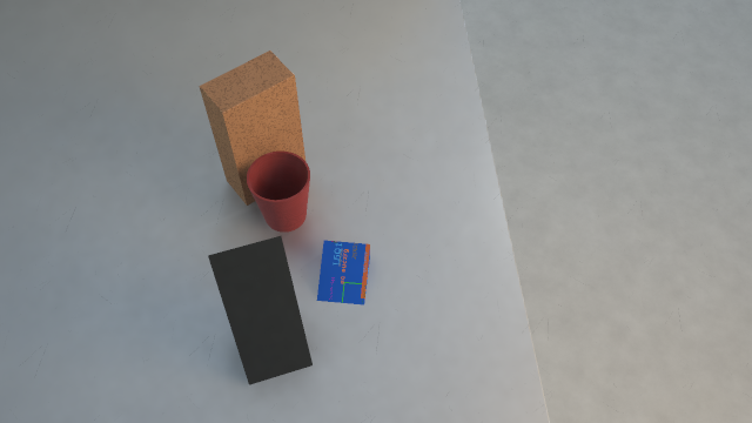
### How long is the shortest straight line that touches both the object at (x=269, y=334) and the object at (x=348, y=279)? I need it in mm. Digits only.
29

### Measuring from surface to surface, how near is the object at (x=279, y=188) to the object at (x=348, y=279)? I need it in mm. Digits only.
50

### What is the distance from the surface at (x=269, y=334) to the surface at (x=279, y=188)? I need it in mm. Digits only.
242

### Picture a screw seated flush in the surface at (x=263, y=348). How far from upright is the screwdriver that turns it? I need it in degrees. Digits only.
65

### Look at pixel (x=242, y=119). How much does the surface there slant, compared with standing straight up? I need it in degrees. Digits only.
0

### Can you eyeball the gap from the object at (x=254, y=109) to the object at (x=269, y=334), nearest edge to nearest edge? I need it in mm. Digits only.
178

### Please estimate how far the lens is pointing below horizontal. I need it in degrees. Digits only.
56

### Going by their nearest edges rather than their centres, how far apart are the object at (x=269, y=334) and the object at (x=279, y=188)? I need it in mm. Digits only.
107

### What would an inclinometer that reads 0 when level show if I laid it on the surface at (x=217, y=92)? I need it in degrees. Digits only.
0

